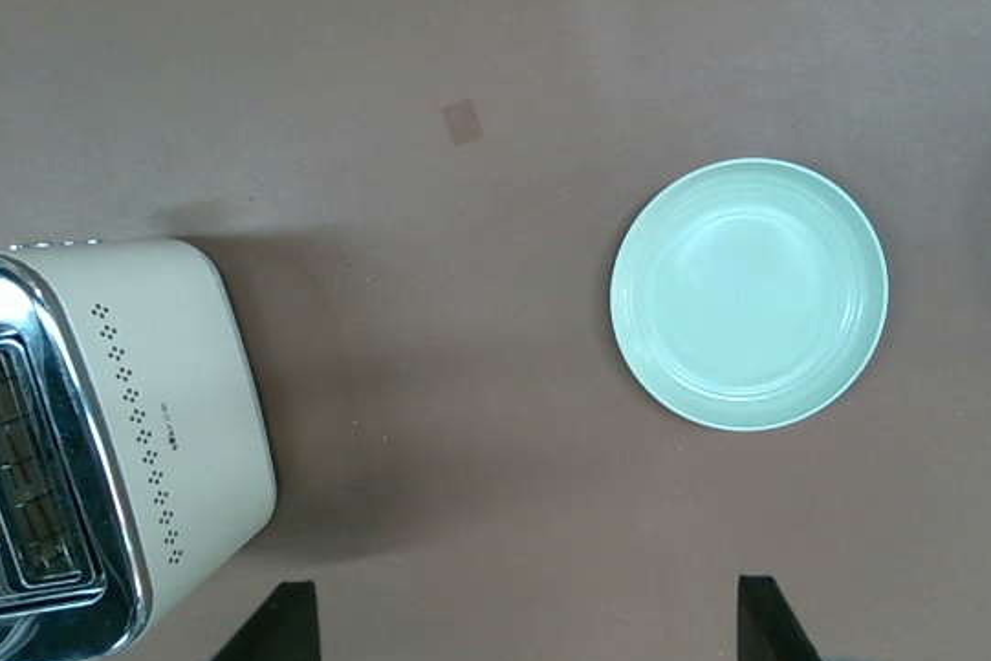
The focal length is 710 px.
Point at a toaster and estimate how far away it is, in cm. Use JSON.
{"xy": [129, 473], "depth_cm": 41.2}
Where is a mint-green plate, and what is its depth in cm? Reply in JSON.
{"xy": [748, 273], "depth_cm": 52.8}
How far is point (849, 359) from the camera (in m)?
0.527
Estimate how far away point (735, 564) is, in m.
0.576
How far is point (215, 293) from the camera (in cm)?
53.3
